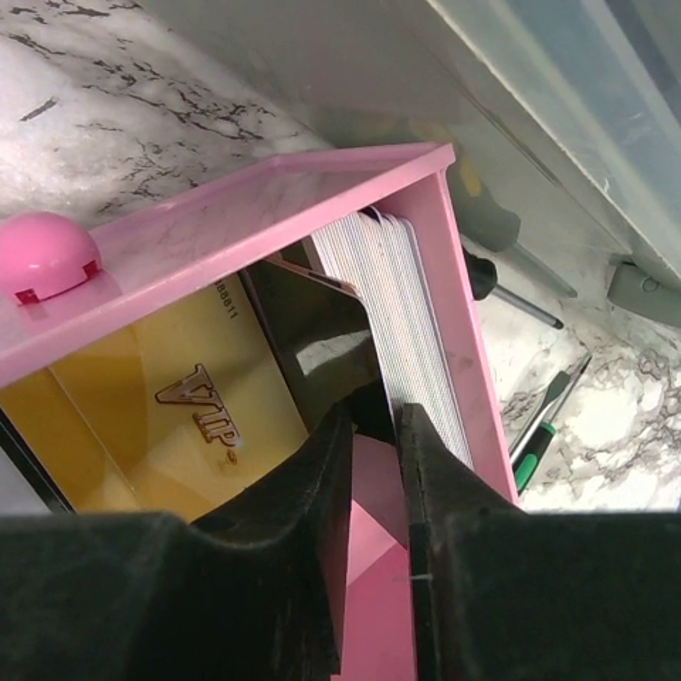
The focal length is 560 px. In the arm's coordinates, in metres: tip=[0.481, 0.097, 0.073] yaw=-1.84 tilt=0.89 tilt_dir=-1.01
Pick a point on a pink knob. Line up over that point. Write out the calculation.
Pink knob: pixel (39, 254)
Spot straight below the gripper: (382, 417)
Offset right in the image ≈ -0.070 m
Offset up in the image ≈ 0.048 m
Image right, in the arm's axes = (cos(yaw), sin(yaw)) = (cos(-1.84), sin(-1.84)) = (-0.266, -0.964)
Image up, in the arm's axes = (-sin(yaw), cos(yaw)) = (0.964, -0.266)
Move = offset right × image right + offset up × image up = -0.070 × (-0.266, -0.964) + 0.048 × (0.964, -0.266) = (0.065, 0.055) m
New position = tip + move = (0.481, 0.097) + (0.065, 0.055) = (0.546, 0.152) m
Distance to move = √(0.065² + 0.055²) = 0.085 m
Lined up to begin with (within 0.02 m)? 0.085 ≥ 0.02, so no
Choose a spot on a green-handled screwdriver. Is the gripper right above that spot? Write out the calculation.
Green-handled screwdriver: pixel (536, 446)
Spot straight below the gripper: (382, 417)
Offset right in the image ≈ 0.135 m
Offset up in the image ≈ -0.070 m
Image right, in the arm's axes = (cos(yaw), sin(yaw)) = (cos(-1.84), sin(-1.84)) = (-0.266, -0.964)
Image up, in the arm's axes = (-sin(yaw), cos(yaw)) = (0.964, -0.266)
Move = offset right × image right + offset up × image up = 0.135 × (-0.266, -0.964) + (-0.070) × (0.964, -0.266) = (-0.103, -0.112) m
New position = tip + move = (0.481, 0.097) + (-0.103, -0.112) = (0.378, -0.015) m
Distance to move = √((-0.103)² + (-0.112)²) = 0.152 m
Lined up (within 0.02 m)? 0.152 ≥ 0.02, so no
